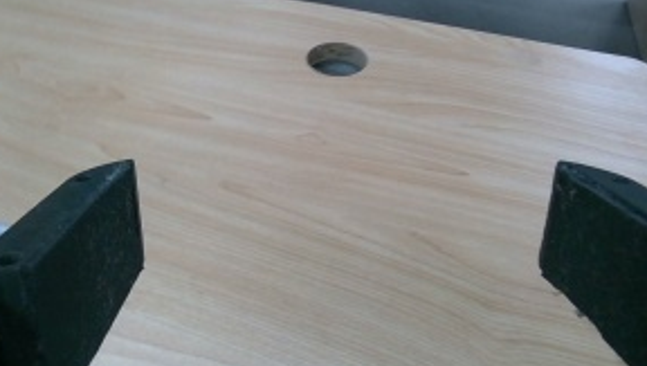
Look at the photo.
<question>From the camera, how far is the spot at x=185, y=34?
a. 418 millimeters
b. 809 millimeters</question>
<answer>a</answer>
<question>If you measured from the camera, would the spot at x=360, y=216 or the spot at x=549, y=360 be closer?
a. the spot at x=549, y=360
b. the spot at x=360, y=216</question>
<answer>a</answer>
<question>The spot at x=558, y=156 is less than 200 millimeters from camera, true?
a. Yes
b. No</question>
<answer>b</answer>
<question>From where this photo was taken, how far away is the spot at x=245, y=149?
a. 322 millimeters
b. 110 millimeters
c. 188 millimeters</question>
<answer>a</answer>
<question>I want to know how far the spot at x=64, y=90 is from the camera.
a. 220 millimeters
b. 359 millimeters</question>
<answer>b</answer>
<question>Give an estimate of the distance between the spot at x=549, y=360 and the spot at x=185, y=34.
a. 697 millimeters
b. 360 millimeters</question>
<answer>b</answer>
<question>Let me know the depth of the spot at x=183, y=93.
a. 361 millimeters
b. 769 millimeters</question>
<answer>a</answer>
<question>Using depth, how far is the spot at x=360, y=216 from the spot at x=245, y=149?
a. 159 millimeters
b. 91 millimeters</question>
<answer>b</answer>
